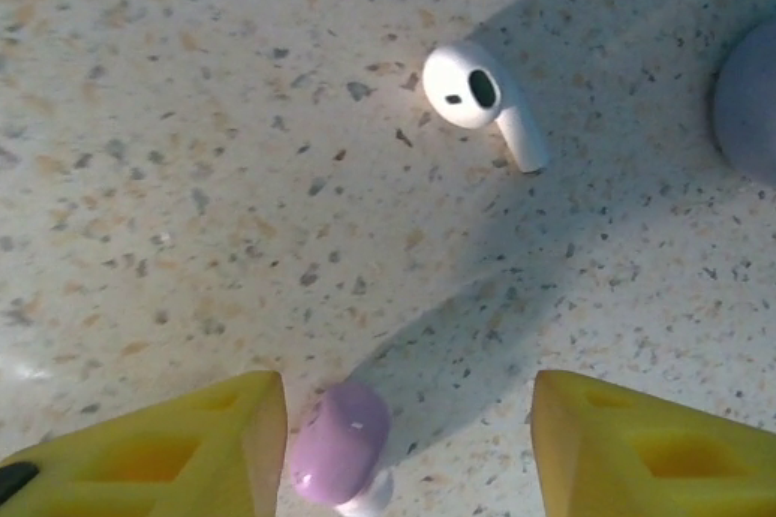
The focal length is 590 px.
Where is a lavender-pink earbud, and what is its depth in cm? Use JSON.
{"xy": [340, 445], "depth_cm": 10.3}
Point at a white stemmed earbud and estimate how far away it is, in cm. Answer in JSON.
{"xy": [477, 95], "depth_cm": 9.4}
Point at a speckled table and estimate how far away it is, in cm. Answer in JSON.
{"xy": [146, 44], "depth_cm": 9.0}
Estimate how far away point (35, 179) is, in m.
0.09
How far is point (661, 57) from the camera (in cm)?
12.3
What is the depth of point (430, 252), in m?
0.11
